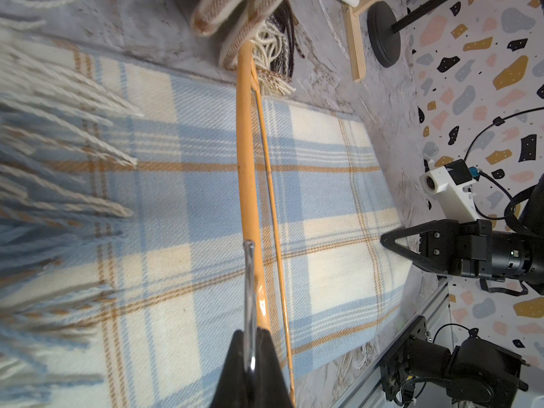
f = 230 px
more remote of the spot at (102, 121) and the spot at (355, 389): the spot at (355, 389)
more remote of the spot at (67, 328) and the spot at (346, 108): the spot at (346, 108)
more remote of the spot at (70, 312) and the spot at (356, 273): the spot at (356, 273)
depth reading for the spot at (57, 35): 14.3 centimetres
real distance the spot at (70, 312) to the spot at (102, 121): 11.7 centimetres
